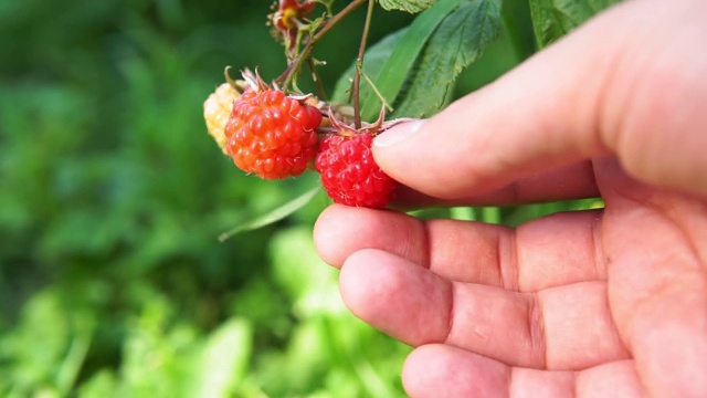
**Question:** In the actual world, the green leaf @ (273,215) is how far from the unripe raspberry @ (220,112) in metres? Just the number.
**Answer:** 0.024

**Question:** What would the raspberry cluster @ (295,142) measure tip to tip in metres? Just the number.
**Answer:** 0.040

